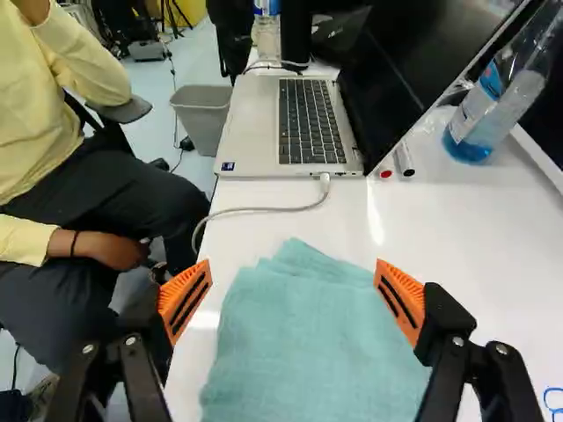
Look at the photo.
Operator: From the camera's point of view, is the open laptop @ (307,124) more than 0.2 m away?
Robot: yes
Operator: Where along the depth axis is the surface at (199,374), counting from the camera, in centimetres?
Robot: 18.1 cm
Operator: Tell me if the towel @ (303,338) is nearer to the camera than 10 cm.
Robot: no
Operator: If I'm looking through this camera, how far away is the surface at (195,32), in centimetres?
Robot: 289.1 cm
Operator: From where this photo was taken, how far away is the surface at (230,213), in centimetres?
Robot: 27.8 cm
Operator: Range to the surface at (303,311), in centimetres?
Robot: 19.3 cm
